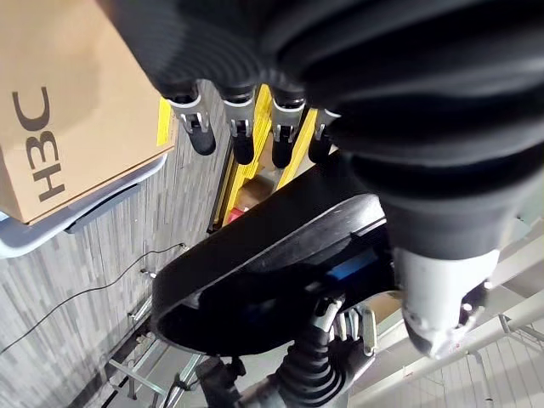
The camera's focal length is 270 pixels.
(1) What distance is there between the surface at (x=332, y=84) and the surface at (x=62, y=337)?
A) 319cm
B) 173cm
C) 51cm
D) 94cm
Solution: B
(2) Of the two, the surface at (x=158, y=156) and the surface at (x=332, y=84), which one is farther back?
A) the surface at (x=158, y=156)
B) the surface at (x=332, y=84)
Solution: A
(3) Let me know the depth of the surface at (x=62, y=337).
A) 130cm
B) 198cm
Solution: A
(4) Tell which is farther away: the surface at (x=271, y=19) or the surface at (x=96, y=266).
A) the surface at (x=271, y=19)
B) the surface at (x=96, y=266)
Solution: B
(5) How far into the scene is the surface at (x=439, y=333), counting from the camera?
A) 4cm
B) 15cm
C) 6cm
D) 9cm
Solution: B
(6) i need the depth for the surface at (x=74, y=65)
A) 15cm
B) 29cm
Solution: B
